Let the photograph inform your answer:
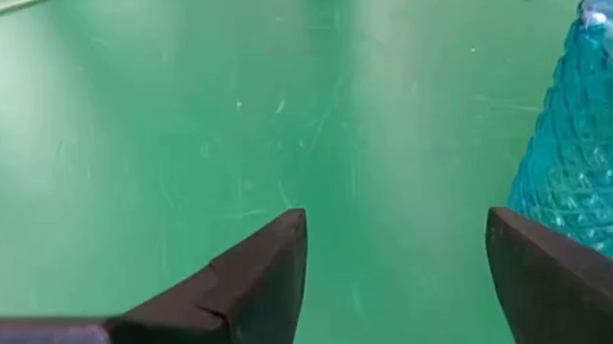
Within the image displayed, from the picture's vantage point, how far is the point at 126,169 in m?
0.266

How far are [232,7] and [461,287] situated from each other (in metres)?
0.276

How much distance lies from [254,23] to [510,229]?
11.35 inches

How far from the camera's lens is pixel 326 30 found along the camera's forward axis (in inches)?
12.52

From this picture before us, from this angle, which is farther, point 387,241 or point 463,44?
point 463,44

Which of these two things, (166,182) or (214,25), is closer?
(166,182)

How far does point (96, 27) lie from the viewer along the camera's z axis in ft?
1.191

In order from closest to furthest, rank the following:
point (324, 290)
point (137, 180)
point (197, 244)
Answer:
point (324, 290)
point (197, 244)
point (137, 180)

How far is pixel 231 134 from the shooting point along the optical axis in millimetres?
270

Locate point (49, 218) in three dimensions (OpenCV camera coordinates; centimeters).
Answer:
(-13.9, 2.5, 25.3)

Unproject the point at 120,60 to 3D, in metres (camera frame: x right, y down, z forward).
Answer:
(-0.136, -0.082, 0.332)

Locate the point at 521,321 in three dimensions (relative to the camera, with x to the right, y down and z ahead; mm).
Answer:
(43, 30, 85)

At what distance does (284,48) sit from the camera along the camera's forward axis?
31.2cm

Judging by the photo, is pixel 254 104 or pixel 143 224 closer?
pixel 143 224

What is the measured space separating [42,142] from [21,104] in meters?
0.048

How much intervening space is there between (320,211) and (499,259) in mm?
138

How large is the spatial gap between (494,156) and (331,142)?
0.091 m

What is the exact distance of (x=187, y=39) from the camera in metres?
0.335

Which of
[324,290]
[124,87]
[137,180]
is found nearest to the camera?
[324,290]

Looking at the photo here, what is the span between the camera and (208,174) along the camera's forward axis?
0.254 m

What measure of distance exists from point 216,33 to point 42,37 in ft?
0.478

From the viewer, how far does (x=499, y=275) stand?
94mm

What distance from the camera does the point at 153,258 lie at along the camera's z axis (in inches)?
8.97
